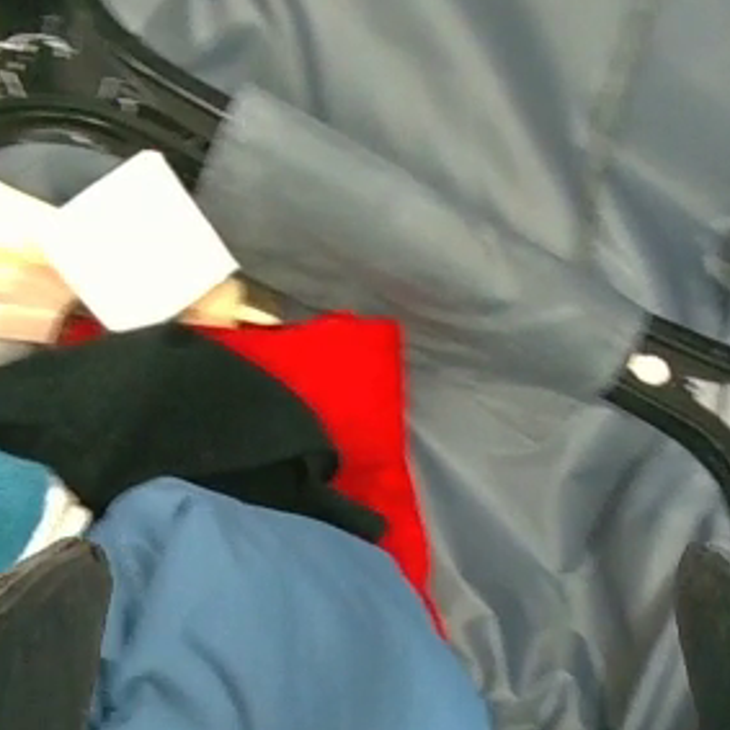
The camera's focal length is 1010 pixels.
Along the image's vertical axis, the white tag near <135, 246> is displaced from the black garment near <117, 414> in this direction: up.
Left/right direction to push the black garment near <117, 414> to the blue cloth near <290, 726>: right.
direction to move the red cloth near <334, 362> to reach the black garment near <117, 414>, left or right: left
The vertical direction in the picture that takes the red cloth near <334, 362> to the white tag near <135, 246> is up.
